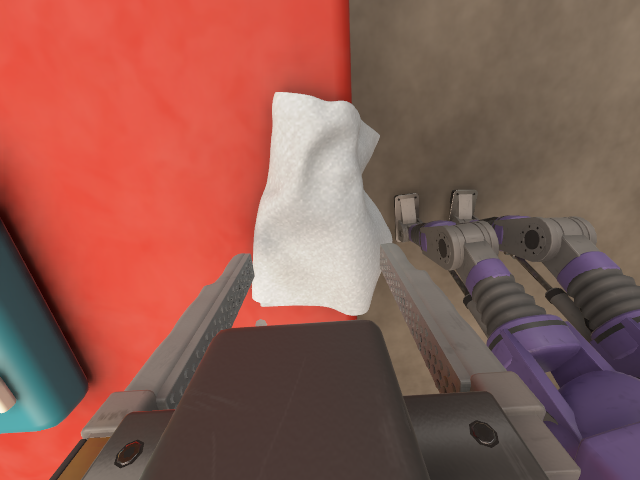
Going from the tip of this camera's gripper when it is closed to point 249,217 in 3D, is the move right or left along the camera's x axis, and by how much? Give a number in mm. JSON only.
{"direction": "left", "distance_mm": 47}

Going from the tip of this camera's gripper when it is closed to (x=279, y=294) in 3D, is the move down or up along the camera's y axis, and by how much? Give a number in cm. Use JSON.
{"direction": "down", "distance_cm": 2.9}

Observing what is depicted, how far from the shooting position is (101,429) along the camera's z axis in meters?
0.063

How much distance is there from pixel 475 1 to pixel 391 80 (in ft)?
0.954

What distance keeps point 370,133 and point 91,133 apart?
0.185 m

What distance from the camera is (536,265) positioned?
3.437ft

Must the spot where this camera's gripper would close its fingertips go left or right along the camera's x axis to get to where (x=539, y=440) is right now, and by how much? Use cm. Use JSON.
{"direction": "right", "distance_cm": 5.0}

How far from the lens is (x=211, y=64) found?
0.153 metres

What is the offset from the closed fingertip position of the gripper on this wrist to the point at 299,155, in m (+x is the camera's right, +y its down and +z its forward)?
(-0.009, -0.060, -0.021)

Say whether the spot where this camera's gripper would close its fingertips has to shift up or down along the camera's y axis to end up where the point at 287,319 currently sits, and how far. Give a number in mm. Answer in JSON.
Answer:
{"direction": "down", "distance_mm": 53}

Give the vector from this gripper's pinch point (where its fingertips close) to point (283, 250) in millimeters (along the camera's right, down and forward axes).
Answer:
(-23, -6, 19)

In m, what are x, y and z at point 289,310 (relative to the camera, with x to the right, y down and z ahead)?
(-0.025, 0.058, 0.216)

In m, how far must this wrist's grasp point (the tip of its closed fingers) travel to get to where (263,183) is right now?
0.063

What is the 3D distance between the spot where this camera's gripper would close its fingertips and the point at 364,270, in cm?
4.0

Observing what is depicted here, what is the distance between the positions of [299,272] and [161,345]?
11.3cm

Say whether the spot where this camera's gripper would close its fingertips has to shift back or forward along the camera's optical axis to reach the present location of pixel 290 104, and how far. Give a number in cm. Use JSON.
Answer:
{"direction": "back", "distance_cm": 2.6}

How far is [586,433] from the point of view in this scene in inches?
11.32

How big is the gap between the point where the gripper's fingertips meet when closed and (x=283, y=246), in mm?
31

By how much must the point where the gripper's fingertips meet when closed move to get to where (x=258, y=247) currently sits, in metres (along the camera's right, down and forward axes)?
(-0.041, -0.008, 0.019)

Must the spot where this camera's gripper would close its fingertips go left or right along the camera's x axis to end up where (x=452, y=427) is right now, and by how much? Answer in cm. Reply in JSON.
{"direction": "right", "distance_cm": 2.8}
